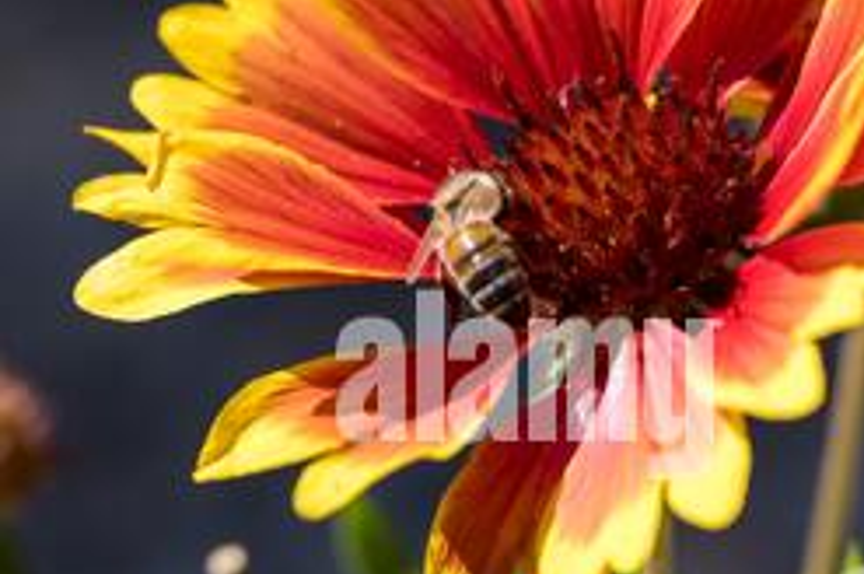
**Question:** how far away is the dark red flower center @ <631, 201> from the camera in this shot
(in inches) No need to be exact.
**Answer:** Around 15 inches.

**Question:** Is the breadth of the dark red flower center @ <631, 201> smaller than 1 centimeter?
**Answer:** No.

